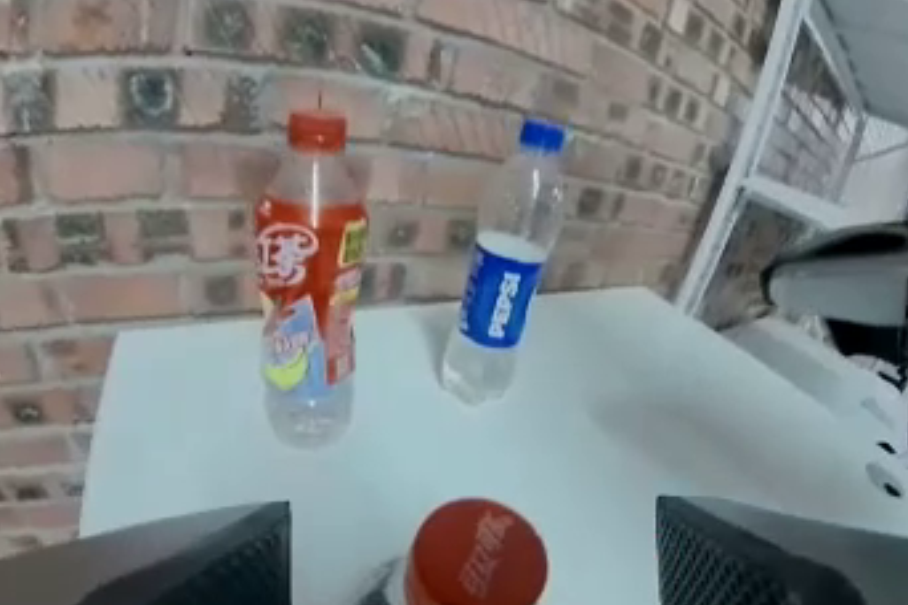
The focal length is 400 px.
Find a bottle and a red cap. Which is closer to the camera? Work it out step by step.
Bottle: at (521, 208), depth ≈ 28.9 cm
Red cap: at (479, 561), depth ≈ 7.3 cm
Compare the depths: 7.3 < 28.9
Answer: red cap
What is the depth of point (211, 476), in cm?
23.9
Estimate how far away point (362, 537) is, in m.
0.23
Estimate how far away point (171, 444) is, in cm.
24.7
